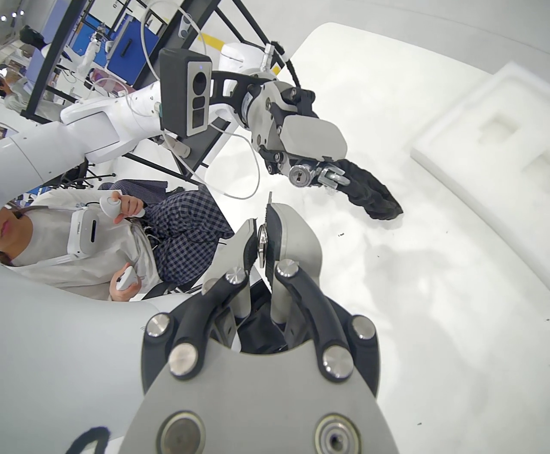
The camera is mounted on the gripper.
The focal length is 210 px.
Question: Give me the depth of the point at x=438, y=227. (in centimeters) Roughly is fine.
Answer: roughly 33 cm

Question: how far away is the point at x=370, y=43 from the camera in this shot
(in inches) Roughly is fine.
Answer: roughly 18 in

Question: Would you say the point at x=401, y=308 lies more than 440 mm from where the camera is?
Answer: no

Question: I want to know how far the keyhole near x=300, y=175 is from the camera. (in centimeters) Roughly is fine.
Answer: roughly 16 cm

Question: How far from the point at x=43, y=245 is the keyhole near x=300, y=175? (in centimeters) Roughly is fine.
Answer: roughly 89 cm

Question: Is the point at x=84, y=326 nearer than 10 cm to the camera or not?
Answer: no

